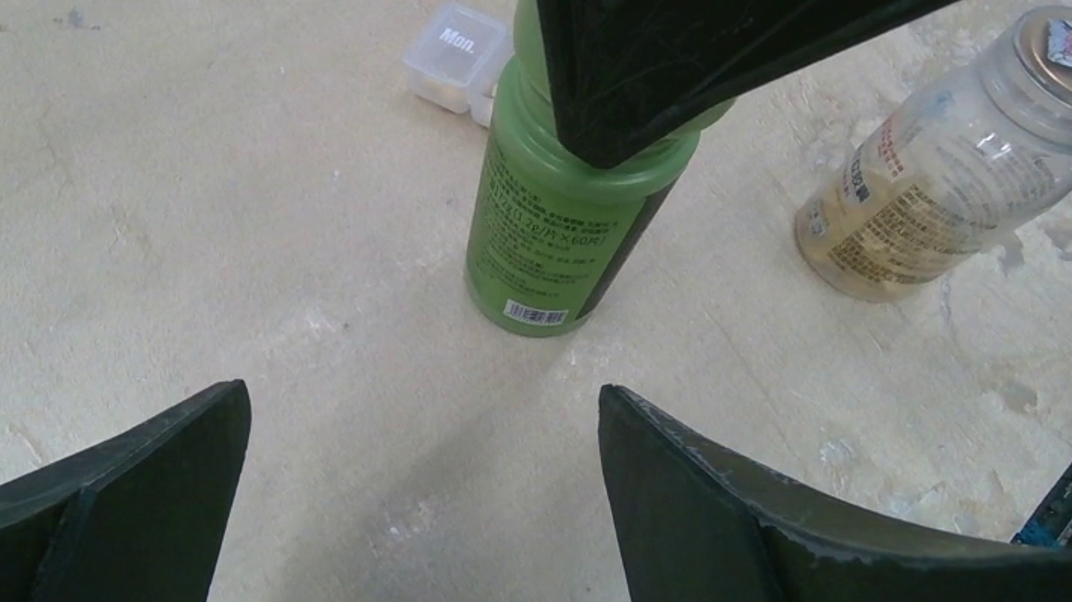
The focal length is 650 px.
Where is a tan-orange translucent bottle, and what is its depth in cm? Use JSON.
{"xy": [929, 181], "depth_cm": 19.1}
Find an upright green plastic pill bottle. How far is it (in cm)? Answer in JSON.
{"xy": [562, 227], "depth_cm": 16.1}
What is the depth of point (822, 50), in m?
0.085
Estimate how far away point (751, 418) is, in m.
0.215
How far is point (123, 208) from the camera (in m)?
0.232
